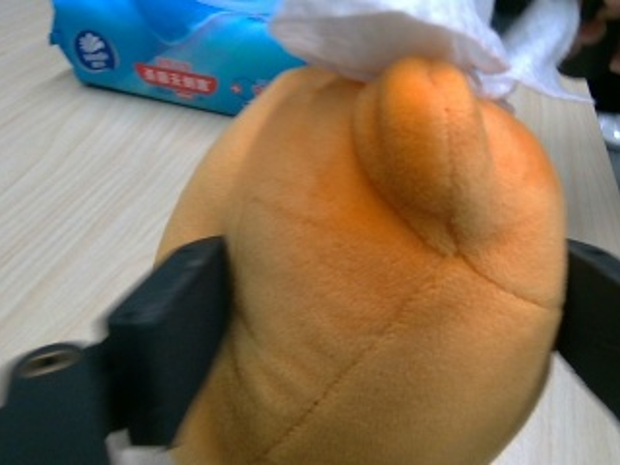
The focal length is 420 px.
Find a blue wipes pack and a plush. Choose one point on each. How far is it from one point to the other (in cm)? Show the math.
Blue wipes pack: at (188, 53), depth ≈ 26.9 cm
Plush: at (372, 188), depth ≈ 7.3 cm
Difference across the image ≈ 15.1 cm
Depth difference = 26.9 − 7.3 = 19.6 cm
Straight-line distance = √(difference across the image² + depth difference²) = √(15.1² + 19.6²) = 24.7 cm
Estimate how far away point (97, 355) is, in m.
0.061
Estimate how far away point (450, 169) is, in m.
0.066
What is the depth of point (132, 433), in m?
0.063
